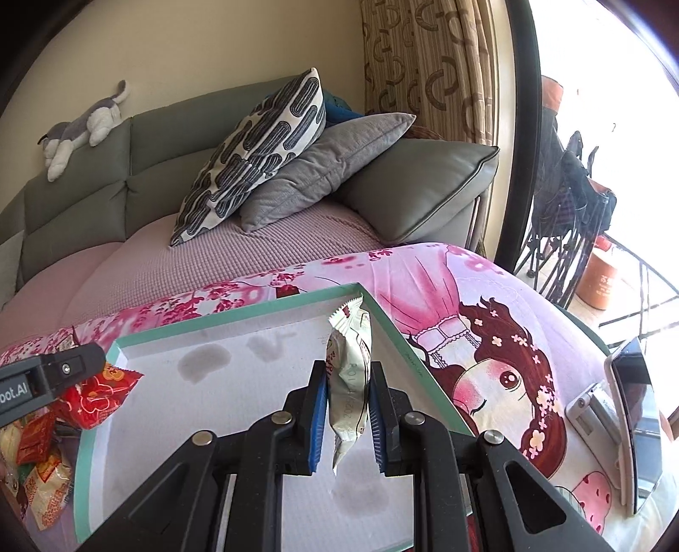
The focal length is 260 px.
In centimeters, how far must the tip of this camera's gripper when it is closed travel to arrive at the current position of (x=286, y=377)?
10.2

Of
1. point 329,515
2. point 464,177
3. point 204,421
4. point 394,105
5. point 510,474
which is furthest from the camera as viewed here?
point 394,105

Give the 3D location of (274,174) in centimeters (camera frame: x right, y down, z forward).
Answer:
(-13.3, -24.0, 44.5)

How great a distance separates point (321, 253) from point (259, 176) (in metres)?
0.183

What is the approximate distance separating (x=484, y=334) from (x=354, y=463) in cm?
17.9

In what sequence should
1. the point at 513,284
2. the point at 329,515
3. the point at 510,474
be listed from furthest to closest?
1. the point at 513,284
2. the point at 329,515
3. the point at 510,474

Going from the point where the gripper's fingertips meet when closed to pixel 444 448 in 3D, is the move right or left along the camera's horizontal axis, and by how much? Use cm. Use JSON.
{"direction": "right", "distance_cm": 2.6}

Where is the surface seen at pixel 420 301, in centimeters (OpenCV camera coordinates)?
(8.7, 0.1, 29.1)

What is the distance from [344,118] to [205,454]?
2.192 ft

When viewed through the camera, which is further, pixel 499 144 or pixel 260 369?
pixel 499 144

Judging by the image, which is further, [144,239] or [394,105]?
[394,105]

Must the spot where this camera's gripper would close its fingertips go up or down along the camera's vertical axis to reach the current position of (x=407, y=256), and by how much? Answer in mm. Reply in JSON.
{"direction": "up", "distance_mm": 101}

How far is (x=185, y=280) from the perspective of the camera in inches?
14.19

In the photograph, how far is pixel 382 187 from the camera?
1.516ft

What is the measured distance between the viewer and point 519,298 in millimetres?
284

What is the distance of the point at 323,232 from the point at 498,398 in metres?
0.382

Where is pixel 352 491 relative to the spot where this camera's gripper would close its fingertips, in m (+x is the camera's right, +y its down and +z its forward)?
(0.004, 0.085, 0.004)

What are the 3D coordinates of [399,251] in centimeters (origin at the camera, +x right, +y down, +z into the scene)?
(8.5, -7.6, 39.3)

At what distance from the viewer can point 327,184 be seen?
47.7 centimetres

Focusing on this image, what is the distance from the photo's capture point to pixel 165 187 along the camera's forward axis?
69.6 cm

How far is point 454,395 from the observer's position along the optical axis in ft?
0.621

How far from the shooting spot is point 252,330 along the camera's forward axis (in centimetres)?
25.9

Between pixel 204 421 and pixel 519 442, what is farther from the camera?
pixel 204 421

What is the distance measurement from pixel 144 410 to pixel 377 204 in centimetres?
47.9

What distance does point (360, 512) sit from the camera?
12.1 centimetres

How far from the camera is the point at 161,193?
0.696 meters

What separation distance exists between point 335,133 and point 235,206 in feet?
0.825
